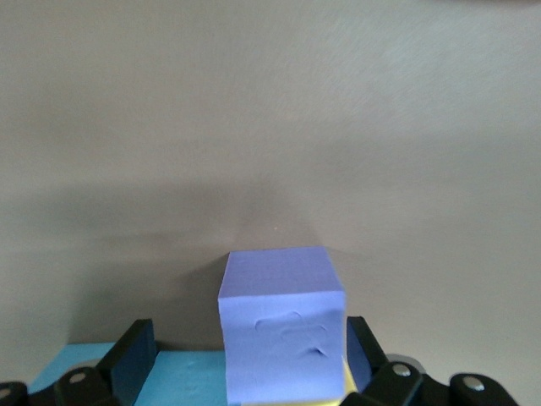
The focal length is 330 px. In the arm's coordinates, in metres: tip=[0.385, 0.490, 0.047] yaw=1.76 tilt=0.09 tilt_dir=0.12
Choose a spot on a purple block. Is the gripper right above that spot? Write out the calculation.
Purple block: at (284, 321)
Going straight down, the gripper lands at: (250, 323)
Gap right in the image ~ 0.016 m
Gap up in the image ~ 0.008 m
Image right, in the arm's axes = (cos(yaw), sin(yaw)) = (cos(1.76), sin(1.76)) = (-0.188, 0.982)
Image up, in the arm's axes = (-sin(yaw), cos(yaw)) = (-0.982, -0.188)
Move = gap right * image right + gap up * image up = 0.016 * (-0.188, 0.982) + 0.008 * (-0.982, -0.188) = (-0.011, 0.014) m
Target = tip + move = (0.385, 0.490) + (-0.011, 0.014) = (0.374, 0.504) m
Distance to move = sqrt((-0.011)**2 + 0.014**2) = 0.018 m
Lined up (within 0.02 m)? 0.018 < 0.02, so yes
